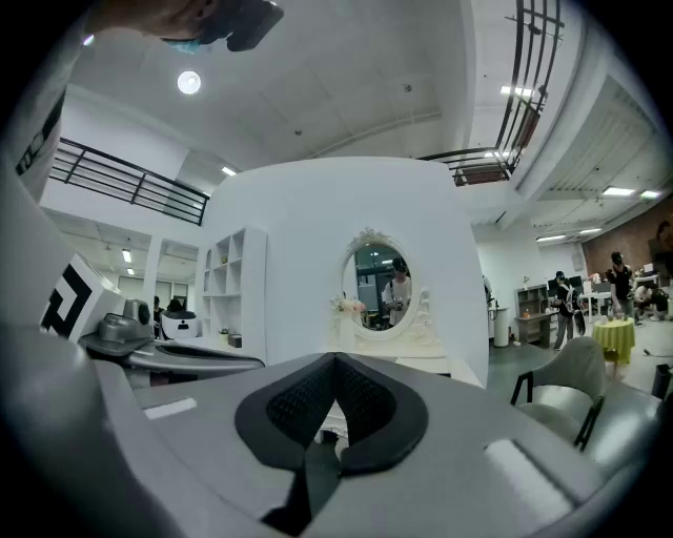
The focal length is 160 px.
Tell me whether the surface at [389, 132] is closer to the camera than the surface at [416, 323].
no
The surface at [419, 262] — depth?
The camera is 91 centimeters from the surface at [419, 262].
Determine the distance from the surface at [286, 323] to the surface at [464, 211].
approx 156 centimeters
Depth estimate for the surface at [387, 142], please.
Somewhere near 381 centimeters.
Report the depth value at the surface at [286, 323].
Estimated at 127 centimeters.
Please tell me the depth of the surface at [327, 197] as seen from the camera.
The surface at [327, 197] sits about 131 centimeters away.
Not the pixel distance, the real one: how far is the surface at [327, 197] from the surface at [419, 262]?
About 92 centimeters apart.
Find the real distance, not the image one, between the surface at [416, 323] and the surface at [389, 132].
It comes to 523 centimeters.
